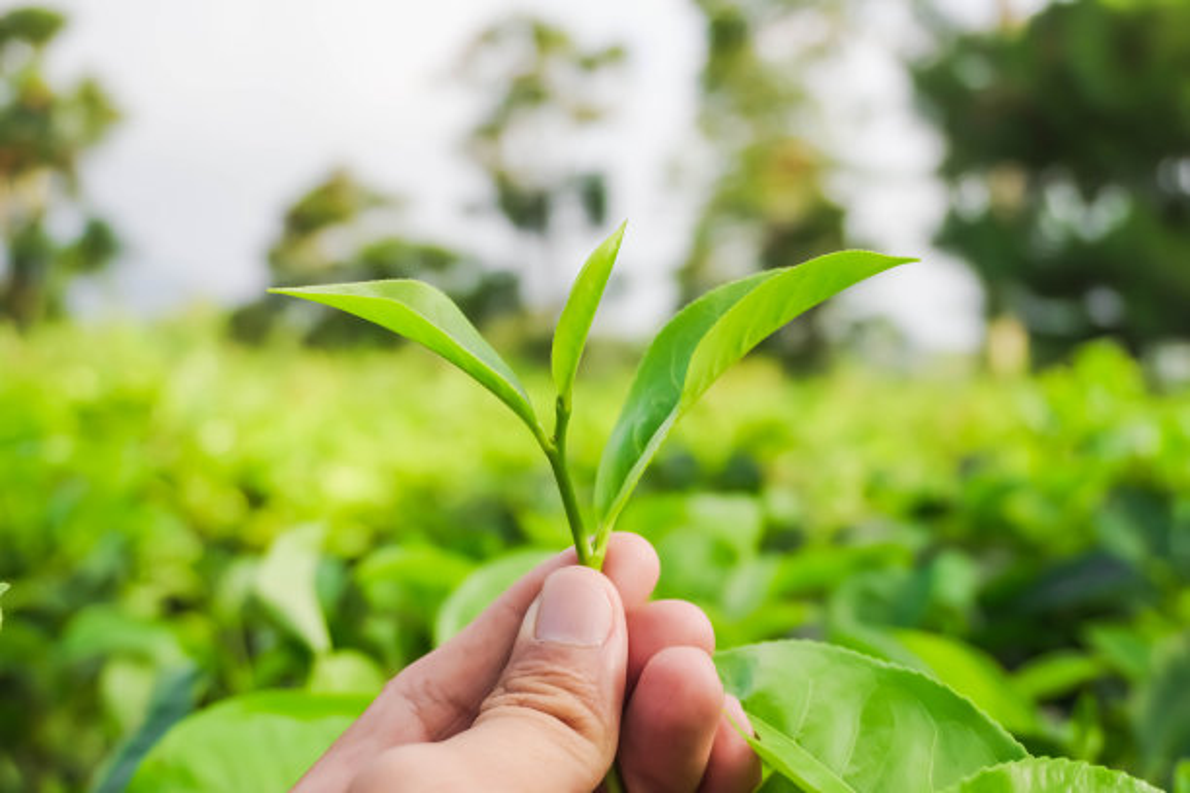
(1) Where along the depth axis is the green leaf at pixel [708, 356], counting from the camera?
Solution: Approximately 10.9 inches.
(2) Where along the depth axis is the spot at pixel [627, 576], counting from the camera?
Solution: Approximately 12.0 inches.
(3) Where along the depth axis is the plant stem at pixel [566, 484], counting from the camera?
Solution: Approximately 10.4 inches.
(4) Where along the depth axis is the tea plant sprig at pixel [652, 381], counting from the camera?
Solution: Approximately 11.7 inches.
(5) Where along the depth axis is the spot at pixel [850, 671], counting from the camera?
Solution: Approximately 10.9 inches.
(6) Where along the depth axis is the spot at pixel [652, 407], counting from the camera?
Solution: Approximately 11.5 inches.
